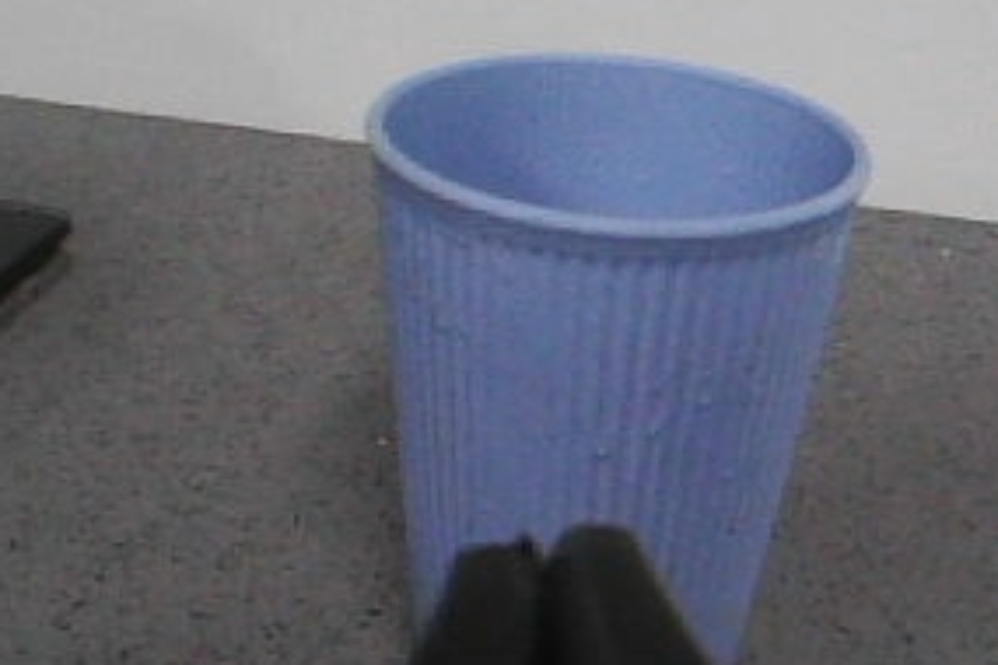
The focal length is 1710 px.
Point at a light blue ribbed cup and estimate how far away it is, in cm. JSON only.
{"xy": [607, 232], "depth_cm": 23.8}
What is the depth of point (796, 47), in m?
0.549
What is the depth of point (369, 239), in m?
0.500
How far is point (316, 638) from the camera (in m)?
0.322
